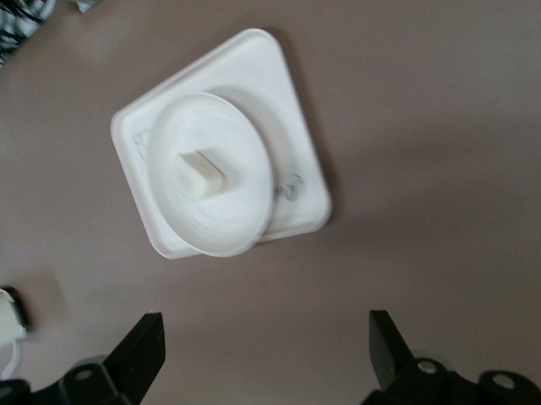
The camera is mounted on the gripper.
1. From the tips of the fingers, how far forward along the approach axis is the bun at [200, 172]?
9.7 inches
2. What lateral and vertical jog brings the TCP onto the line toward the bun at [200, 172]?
left 3.5 inches / up 2.1 inches
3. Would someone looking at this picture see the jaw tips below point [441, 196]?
yes
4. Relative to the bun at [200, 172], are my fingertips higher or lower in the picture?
lower
